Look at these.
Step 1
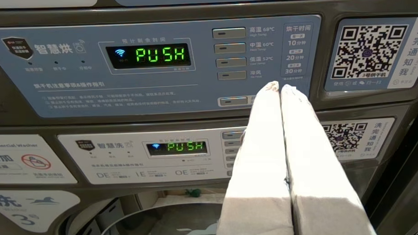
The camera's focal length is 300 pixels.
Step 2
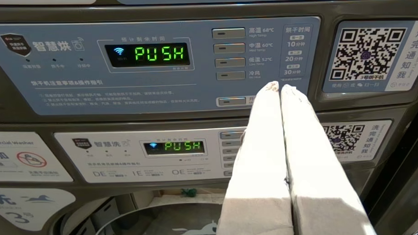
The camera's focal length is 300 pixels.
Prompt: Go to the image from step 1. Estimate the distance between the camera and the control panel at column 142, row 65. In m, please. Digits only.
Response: 0.269

